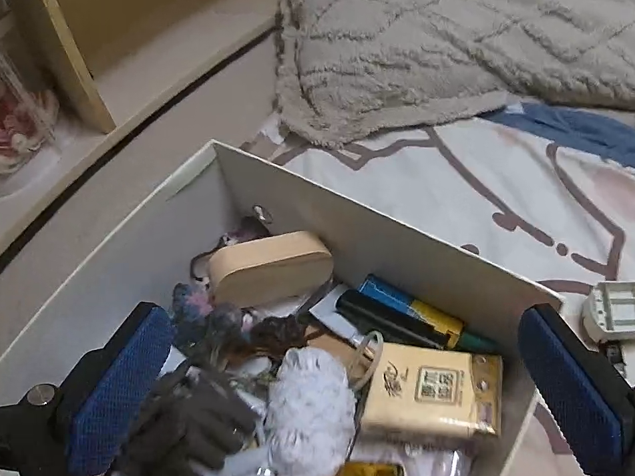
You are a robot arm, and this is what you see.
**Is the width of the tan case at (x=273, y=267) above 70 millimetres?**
No.

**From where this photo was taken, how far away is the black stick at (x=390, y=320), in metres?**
About 0.26 metres.

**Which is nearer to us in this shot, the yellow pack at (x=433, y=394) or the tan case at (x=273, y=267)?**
The yellow pack.

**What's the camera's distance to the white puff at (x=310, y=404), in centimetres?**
About 19 centimetres.

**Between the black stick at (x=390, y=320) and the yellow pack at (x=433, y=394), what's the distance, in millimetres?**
About 68 millimetres.

